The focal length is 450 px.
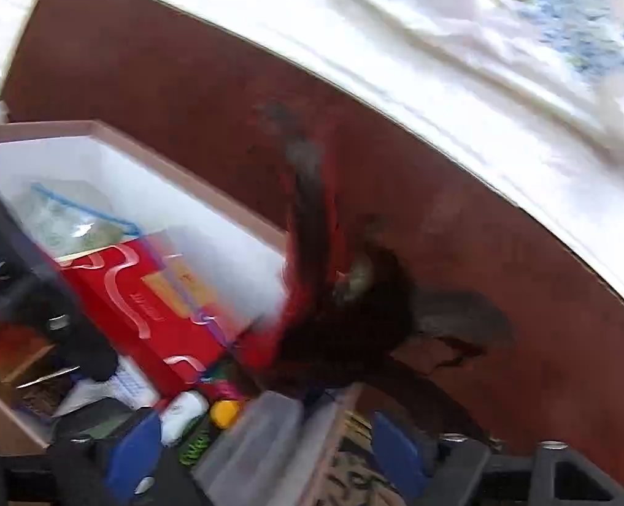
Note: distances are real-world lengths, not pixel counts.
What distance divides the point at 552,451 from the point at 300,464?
14.5cm

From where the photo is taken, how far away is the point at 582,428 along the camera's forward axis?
0.361 meters

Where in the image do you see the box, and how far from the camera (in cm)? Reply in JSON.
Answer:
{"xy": [53, 127], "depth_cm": 33.0}

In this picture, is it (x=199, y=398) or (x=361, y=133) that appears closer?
(x=199, y=398)

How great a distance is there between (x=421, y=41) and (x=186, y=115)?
207 millimetres

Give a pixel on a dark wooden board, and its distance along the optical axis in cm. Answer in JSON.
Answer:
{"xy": [472, 202], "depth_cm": 34.5}

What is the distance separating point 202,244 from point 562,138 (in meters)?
0.322

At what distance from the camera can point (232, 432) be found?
238 millimetres

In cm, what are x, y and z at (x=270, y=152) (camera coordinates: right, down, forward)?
(-3.2, -8.2, 36.5)

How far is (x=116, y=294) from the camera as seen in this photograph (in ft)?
0.824

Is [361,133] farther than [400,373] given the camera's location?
Yes

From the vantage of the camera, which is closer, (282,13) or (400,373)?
(400,373)

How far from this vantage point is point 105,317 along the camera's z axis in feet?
0.802

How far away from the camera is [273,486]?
0.677 feet

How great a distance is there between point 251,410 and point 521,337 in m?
0.239

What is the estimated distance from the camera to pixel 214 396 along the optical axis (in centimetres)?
24.9

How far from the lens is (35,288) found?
11.6 cm

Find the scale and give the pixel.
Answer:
(93, 423)

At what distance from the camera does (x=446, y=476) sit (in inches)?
2.96

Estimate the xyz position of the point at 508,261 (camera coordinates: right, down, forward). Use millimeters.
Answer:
(160, 4, 348)
